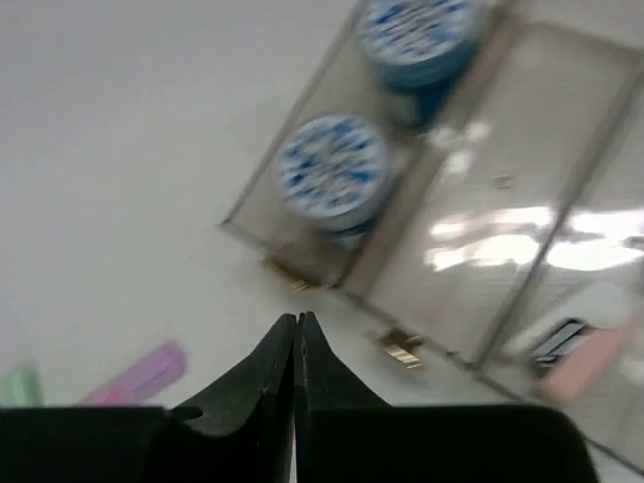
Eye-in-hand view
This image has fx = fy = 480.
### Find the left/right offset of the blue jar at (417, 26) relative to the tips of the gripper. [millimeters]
right 62

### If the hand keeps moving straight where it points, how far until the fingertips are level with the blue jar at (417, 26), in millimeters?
180

